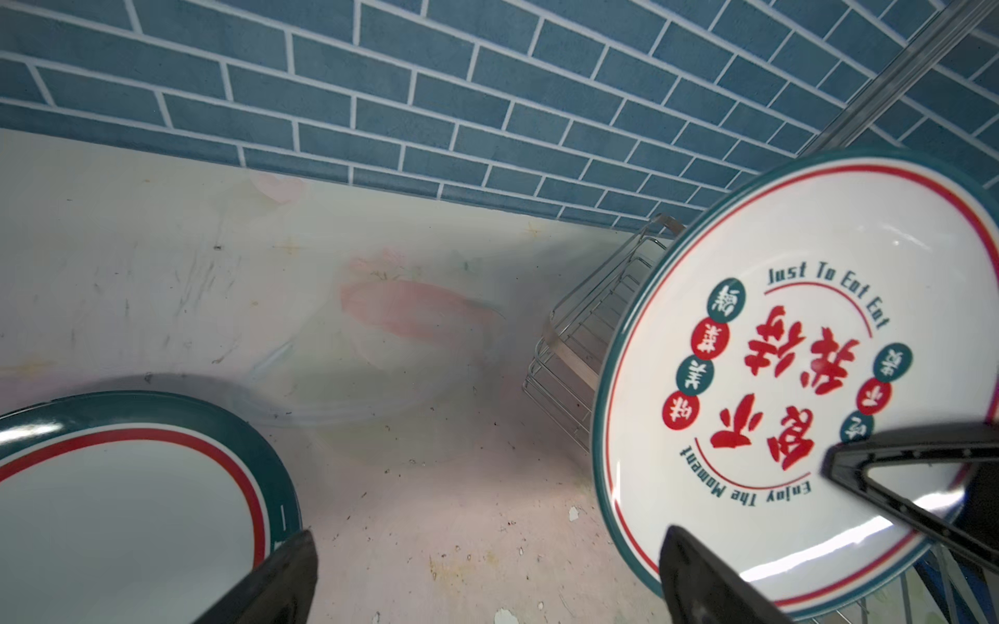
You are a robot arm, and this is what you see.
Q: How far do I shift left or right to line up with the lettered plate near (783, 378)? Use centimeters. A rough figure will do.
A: Right by 14 cm
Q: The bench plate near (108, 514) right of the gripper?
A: No
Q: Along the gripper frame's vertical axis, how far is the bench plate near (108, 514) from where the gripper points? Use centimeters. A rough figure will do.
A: Down by 8 cm
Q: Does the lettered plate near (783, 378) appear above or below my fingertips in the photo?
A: Above
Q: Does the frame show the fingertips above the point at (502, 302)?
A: No
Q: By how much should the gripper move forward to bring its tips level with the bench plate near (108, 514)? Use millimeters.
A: Roughly 78 mm
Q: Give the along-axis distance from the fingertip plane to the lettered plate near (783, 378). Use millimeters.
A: Roughly 72 mm
